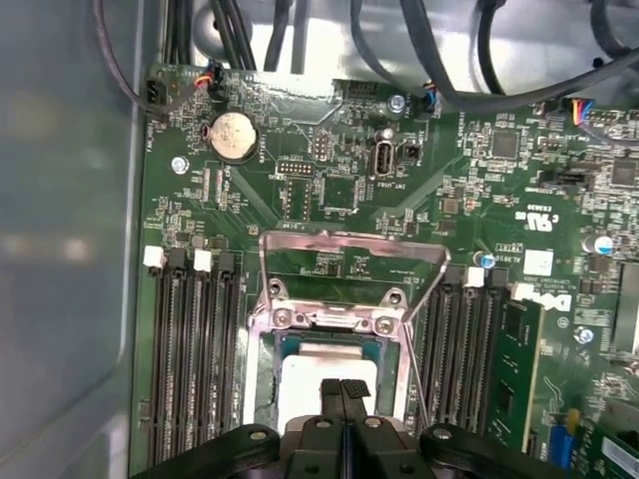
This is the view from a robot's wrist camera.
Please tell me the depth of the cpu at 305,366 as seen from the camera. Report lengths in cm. 17.8 cm
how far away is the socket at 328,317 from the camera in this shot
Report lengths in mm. 180 mm
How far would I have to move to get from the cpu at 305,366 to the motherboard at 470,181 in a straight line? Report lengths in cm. 11.4 cm
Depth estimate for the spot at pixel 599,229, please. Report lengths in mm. 186 mm
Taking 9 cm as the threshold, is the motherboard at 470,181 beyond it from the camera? yes
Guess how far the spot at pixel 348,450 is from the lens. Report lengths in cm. 10.9 cm
